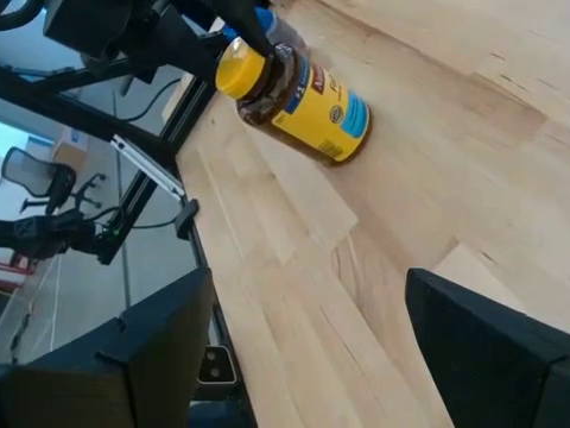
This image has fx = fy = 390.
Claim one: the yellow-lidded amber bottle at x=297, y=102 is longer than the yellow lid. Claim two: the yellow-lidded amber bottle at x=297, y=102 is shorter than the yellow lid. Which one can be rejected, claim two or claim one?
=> claim two
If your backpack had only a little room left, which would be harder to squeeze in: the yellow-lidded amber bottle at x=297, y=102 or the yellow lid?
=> the yellow-lidded amber bottle
